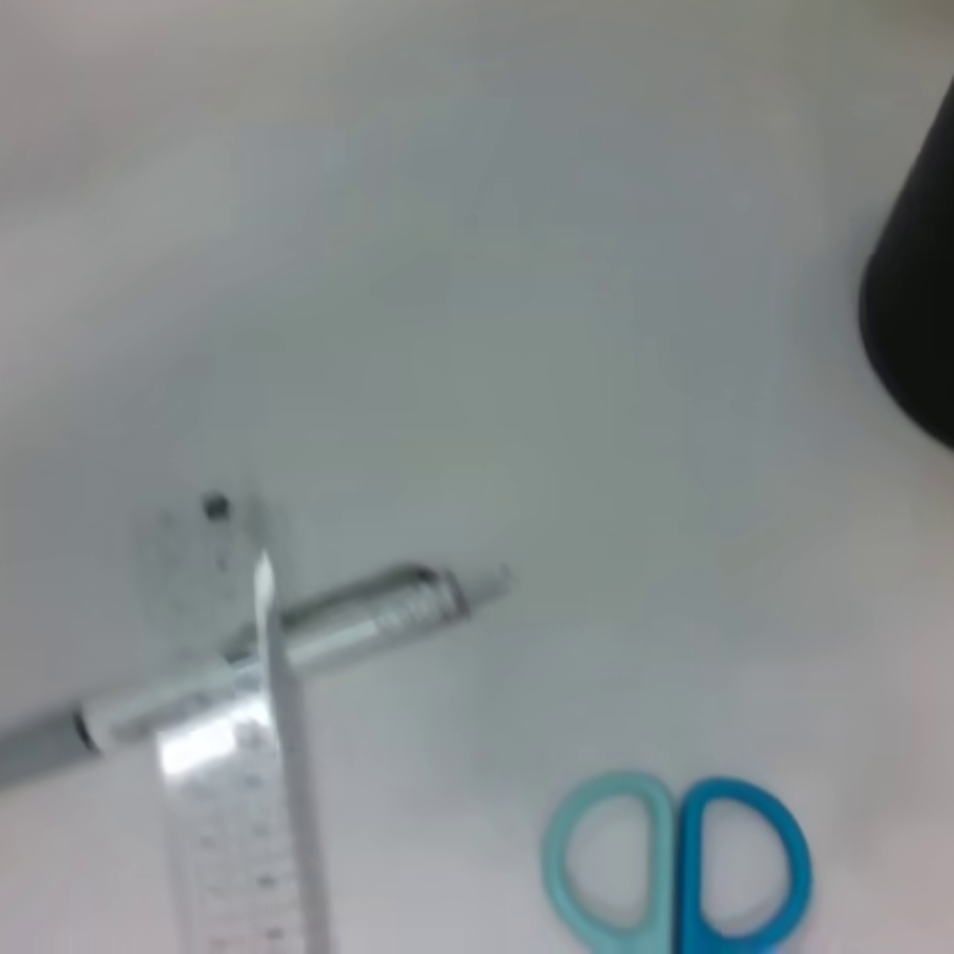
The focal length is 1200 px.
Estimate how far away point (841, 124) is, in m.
0.304
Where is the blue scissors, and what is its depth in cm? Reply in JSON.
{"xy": [676, 835], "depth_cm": 24.8}
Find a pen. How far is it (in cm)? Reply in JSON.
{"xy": [394, 607], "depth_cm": 26.2}
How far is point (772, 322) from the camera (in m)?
0.286
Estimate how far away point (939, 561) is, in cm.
26.4
